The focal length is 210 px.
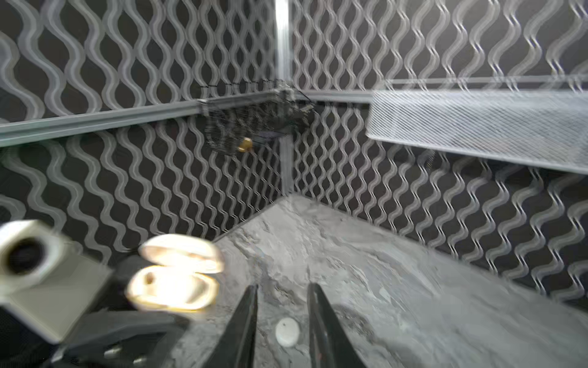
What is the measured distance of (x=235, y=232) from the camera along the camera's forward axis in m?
0.70

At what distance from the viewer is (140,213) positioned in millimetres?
534

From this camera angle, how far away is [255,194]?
2.762ft

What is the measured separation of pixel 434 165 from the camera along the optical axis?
0.57 m

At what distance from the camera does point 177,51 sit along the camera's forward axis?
50.4 centimetres

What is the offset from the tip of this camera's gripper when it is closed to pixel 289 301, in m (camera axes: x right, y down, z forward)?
(0.015, 0.217, 0.384)

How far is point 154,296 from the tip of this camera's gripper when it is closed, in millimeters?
91

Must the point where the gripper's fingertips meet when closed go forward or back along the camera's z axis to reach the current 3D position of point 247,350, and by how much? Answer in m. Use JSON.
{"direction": "back", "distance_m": 0.027}

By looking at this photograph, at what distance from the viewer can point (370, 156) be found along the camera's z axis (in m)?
0.69

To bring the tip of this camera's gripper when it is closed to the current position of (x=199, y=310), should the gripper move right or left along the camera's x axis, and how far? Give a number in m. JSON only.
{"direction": "left", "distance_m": 0.053}

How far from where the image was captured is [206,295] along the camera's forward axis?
13.5 cm

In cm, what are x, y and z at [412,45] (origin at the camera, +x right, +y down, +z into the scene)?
(33.0, -31.7, 52.1)

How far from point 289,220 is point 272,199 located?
20.6cm

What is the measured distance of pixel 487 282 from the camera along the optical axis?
19.68 inches

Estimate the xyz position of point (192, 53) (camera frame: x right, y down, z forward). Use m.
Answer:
(-0.235, -0.305, 0.532)

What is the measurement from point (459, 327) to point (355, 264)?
8.86 inches

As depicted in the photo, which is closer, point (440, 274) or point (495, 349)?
point (495, 349)

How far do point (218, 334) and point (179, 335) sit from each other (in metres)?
0.36

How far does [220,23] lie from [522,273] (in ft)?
3.25

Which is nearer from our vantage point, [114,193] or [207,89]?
[114,193]

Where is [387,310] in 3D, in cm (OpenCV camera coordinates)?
(22.9, 27.1, 45.2)

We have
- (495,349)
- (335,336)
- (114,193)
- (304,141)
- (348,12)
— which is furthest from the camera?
(304,141)

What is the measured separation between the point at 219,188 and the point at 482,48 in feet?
2.49

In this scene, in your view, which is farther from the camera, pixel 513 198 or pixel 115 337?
pixel 513 198

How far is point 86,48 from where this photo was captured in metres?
0.39

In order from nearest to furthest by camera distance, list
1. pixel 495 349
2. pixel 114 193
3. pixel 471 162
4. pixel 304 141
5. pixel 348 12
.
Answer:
pixel 495 349, pixel 114 193, pixel 471 162, pixel 348 12, pixel 304 141

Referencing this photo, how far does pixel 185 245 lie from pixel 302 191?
0.82 metres
